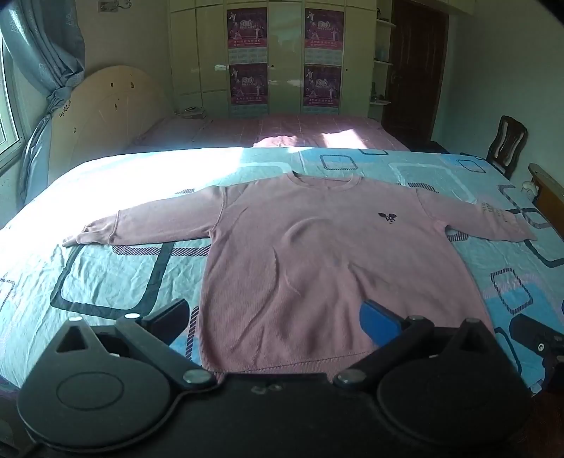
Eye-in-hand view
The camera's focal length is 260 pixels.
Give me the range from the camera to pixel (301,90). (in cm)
245.2 cm
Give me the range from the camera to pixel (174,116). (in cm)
223.7 cm
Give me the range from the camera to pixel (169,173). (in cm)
74.9 cm
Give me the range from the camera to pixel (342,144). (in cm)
150.1 cm
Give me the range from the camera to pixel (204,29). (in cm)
194.5 cm
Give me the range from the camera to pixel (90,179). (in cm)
73.2 cm
